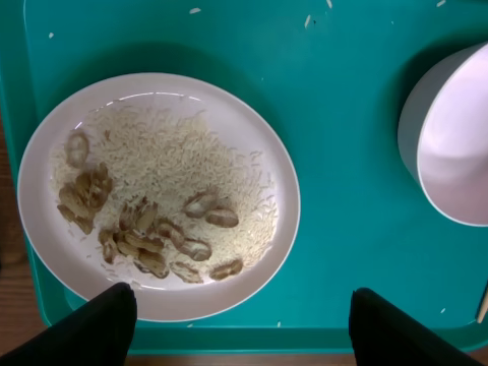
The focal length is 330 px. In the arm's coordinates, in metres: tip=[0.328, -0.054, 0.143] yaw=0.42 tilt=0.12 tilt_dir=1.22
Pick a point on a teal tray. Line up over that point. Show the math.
Teal tray: pixel (325, 76)
Where the gripper would land: (225, 159)
Gap right in the picture: about 0.067 m
Gap up in the picture: about 0.054 m
Picture right, in the arm's axes = (cos(yaw), sin(yaw)) = (cos(0.42), sin(0.42)) = (0.913, 0.408)
Picture up, in the arm's axes = (-sin(yaw), cos(yaw)) = (-0.408, 0.913)
Move = gap right * picture right + gap up * picture up = 0.067 * (0.913, 0.408) + 0.054 * (-0.408, 0.913) = (0.039, 0.077) m
Goal = tip + move = (0.328, -0.054) + (0.039, 0.077) = (0.367, 0.023) m
Distance to move = sqrt(0.039^2 + 0.077^2) = 0.086 m
Already lined up (within 0.02 m)? 0.086 >= 0.02, so no
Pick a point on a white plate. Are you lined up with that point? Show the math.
White plate: pixel (172, 301)
Where the gripper would land: (225, 159)
Gap right in the picture: about -0.043 m
Gap up in the picture: about -0.116 m
Picture right, in the arm's axes = (cos(yaw), sin(yaw)) = (cos(0.42), sin(0.42)) = (0.913, 0.408)
Picture up, in the arm's axes = (-sin(yaw), cos(yaw)) = (-0.408, 0.913)
Move = gap right * picture right + gap up * picture up = -0.043 * (0.913, 0.408) + (-0.116) * (-0.408, 0.913) = (0.008, -0.123) m
Goal = tip + move = (0.328, -0.054) + (0.008, -0.123) = (0.336, -0.177) m
Distance to move = sqrt(0.008^2 + (-0.123)^2) = 0.123 m
Lined up (within 0.02 m)? 0.123 >= 0.02, so no
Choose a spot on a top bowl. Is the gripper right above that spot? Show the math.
Top bowl: pixel (483, 122)
Where the gripper would land: (225, 159)
Gap right in the picture: about 0.183 m
Gap up in the picture: about 0.025 m
Picture right, in the arm's axes = (cos(yaw), sin(yaw)) = (cos(0.42), sin(0.42)) = (0.913, 0.408)
Picture up, in the arm's axes = (-sin(yaw), cos(yaw)) = (-0.408, 0.913)
Move = gap right * picture right + gap up * picture up = 0.183 * (0.913, 0.408) + 0.025 * (-0.408, 0.913) = (0.157, 0.097) m
Goal = tip + move = (0.328, -0.054) + (0.157, 0.097) = (0.485, 0.043) m
Distance to move = sqrt(0.157^2 + 0.097^2) = 0.185 m
Lined up (within 0.02 m)? 0.185 >= 0.02, so no
